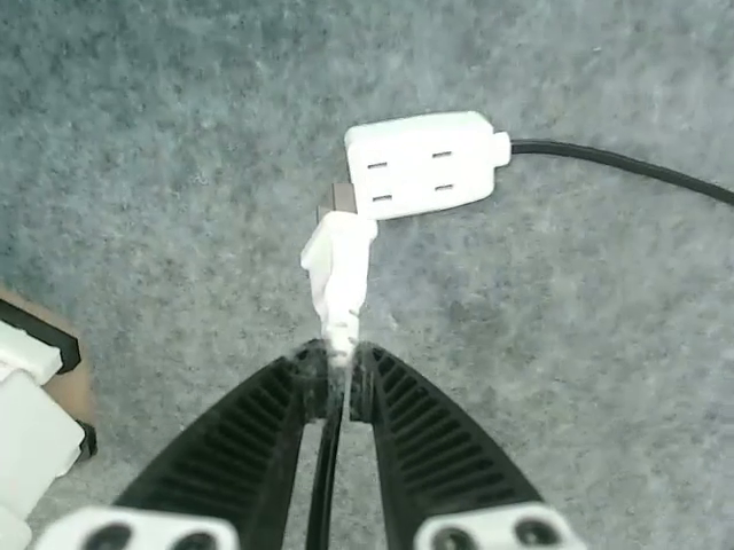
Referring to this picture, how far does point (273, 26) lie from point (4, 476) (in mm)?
187

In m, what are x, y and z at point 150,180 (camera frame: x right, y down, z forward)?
(-0.086, -0.036, 0.196)

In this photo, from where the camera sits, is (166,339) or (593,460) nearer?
(166,339)

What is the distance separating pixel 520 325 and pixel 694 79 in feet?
0.36

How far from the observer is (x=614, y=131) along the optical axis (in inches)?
7.35

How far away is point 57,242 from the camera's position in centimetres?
20.8

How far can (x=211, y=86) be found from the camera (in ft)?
0.59

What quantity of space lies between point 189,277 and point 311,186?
0.216 feet

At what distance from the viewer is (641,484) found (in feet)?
0.87

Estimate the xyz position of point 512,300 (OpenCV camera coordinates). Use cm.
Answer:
(5.6, 1.1, 21.8)

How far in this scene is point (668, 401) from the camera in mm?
241

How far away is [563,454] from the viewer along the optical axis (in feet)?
0.84

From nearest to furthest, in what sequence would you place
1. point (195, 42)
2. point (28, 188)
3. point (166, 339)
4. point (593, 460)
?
point (195, 42)
point (28, 188)
point (166, 339)
point (593, 460)

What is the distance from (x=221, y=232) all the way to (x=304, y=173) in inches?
1.64

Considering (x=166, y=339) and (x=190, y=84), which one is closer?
(x=190, y=84)

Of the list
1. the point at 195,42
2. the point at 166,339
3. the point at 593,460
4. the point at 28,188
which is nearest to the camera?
the point at 195,42

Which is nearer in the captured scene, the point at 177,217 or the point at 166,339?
the point at 177,217

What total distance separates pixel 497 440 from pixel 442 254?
105mm

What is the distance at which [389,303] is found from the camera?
0.721 ft

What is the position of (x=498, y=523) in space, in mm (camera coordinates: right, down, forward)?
(17, 35, 74)

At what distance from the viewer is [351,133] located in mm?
176

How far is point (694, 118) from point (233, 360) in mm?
207

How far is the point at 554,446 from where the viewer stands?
0.25 m
